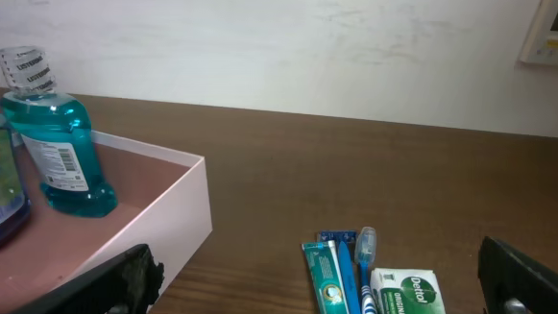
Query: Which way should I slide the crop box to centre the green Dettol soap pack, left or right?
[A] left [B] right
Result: [B]
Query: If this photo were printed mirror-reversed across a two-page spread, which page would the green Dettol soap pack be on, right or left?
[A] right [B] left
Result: [B]
